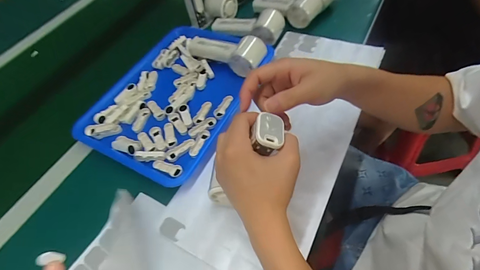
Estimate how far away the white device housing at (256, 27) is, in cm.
56.9
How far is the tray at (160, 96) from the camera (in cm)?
50.3
